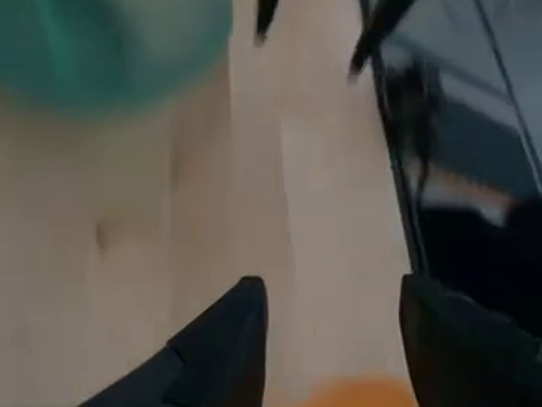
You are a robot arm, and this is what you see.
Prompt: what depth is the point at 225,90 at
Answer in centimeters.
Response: 38.1

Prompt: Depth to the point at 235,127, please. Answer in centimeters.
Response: 37.0

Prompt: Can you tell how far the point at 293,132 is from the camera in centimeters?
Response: 40.4

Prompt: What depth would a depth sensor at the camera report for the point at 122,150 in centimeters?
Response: 31.0

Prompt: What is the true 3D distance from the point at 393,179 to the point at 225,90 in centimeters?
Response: 16.7

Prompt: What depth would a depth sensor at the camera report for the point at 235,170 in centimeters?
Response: 35.3

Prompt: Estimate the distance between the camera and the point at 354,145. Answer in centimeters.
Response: 44.0

